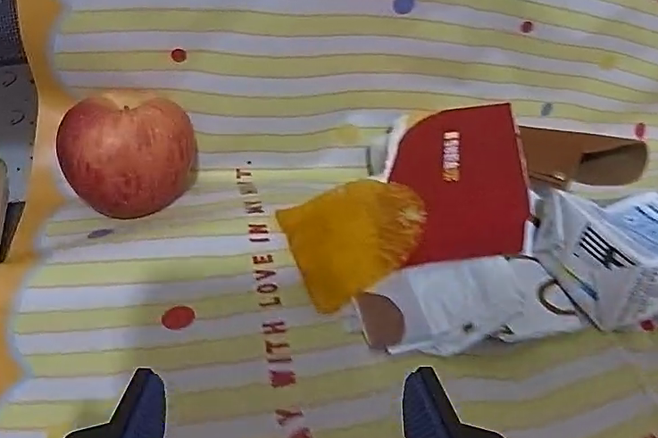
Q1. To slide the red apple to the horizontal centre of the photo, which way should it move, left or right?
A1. Right.

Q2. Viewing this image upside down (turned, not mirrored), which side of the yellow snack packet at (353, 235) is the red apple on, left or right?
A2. Right.

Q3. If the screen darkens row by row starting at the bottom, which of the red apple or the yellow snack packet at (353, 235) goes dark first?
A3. The yellow snack packet.

